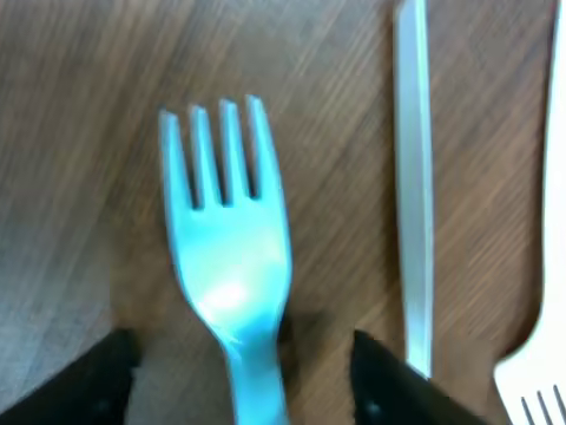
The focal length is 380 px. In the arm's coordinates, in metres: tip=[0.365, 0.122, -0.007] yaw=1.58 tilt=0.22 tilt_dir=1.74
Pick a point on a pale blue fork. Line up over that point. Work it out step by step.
Pale blue fork: pixel (223, 255)
Going straight down, the gripper lands at: (239, 349)
Error right in the image ≈ -0.004 m
Error up in the image ≈ 0.027 m
Image right, in the arm's axes = (cos(yaw), sin(yaw)) = (cos(1.58), sin(1.58)) = (-0.009, 1.000)
Image up, in the arm's axes = (-sin(yaw), cos(yaw)) = (-1.000, -0.009)
Move = error right × image right + error up × image up = -0.004 × (-0.009, 1.000) + 0.027 × (-1.000, -0.009) = (-0.027, -0.004) m
Goal = tip + move = (0.365, 0.122) + (-0.027, -0.004) = (0.338, 0.118) m
Length of the move = √((-0.027)² + (-0.004)²) = 0.027 m
Already lined up (within 0.02 m)? 0.027 ≥ 0.02, so no
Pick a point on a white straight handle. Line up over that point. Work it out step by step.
White straight handle: pixel (413, 177)
Going straight down, the gripper lands at: (239, 349)
Error right in the image ≈ 0.045 m
Error up in the image ≈ 0.040 m
Image right, in the arm's axes = (cos(yaw), sin(yaw)) = (cos(1.58), sin(1.58)) = (-0.009, 1.000)
Image up, in the arm's axes = (-sin(yaw), cos(yaw)) = (-1.000, -0.009)
Move = error right × image right + error up × image up = 0.045 × (-0.009, 1.000) + 0.040 × (-1.000, -0.009) = (-0.040, 0.045) m
Goal = tip + move = (0.365, 0.122) + (-0.040, 0.045) = (0.325, 0.167) m
Length of the move = √((-0.040)² + 0.045²) = 0.060 m
Already lined up (within 0.02 m)? 0.060 ≥ 0.02, so no
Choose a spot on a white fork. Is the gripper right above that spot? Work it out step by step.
White fork: pixel (560, 236)
Going straight down, the gripper lands at: (239, 349)
Error right in the image ≈ 0.098 m
Error up in the image ≈ 0.018 m
Image right, in the arm's axes = (cos(yaw), sin(yaw)) = (cos(1.58), sin(1.58)) = (-0.009, 1.000)
Image up, in the arm's axes = (-sin(yaw), cos(yaw)) = (-1.000, -0.009)
Move = error right × image right + error up × image up = 0.098 × (-0.009, 1.000) + 0.018 × (-1.000, -0.009) = (-0.019, 0.098) m
Goal = tip + move = (0.365, 0.122) + (-0.019, 0.098) = (0.346, 0.220) m
Length of the move = √((-0.019)² + 0.098²) = 0.100 m
Lined up (within 0.02 m)? 0.100 ≥ 0.02, so no
